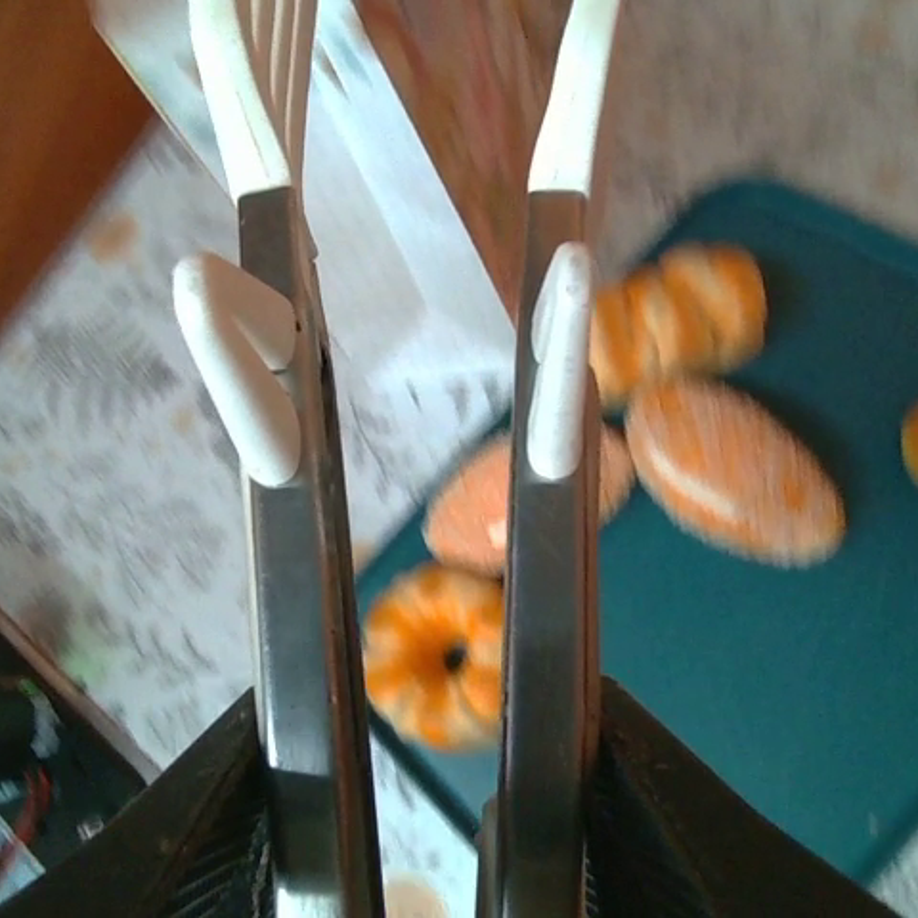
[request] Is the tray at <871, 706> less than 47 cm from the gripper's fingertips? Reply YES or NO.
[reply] YES.
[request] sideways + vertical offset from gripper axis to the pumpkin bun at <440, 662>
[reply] Right: 0.9 cm / down: 18.0 cm.
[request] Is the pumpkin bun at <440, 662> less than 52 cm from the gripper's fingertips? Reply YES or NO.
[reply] YES.
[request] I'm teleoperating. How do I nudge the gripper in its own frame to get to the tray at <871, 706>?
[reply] Right: 20.1 cm / down: 17.3 cm / forward: 17.5 cm.
